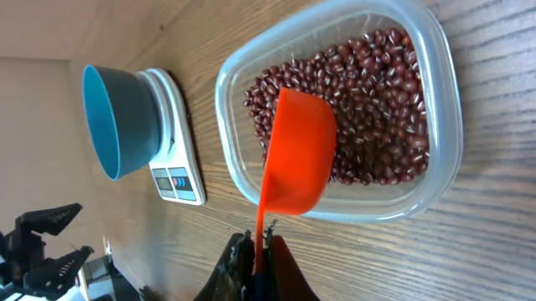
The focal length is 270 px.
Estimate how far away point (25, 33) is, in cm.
70.7
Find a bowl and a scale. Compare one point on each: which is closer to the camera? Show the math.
Bowl: at (336, 20), depth ≈ 14.8 cm
Scale: at (173, 164), depth ≈ 42.1 cm
Compare the depths: 14.8 < 42.1
Answer: bowl
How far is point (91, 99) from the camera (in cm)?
43.5
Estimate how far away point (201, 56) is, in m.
0.35
